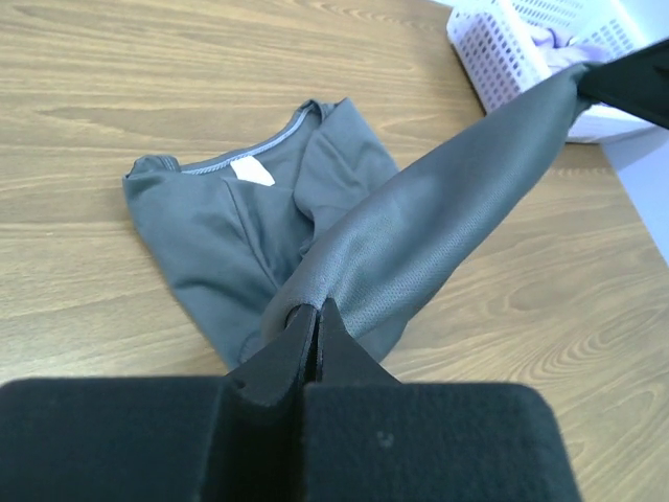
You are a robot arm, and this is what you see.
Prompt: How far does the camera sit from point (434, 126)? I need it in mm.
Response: 476 mm

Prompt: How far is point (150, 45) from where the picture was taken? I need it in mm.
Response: 341 mm

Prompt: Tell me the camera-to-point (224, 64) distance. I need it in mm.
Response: 369 mm

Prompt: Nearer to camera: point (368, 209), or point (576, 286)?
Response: Point (368, 209)

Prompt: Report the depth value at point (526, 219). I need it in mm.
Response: 485 mm

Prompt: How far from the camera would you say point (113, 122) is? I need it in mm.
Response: 300 mm

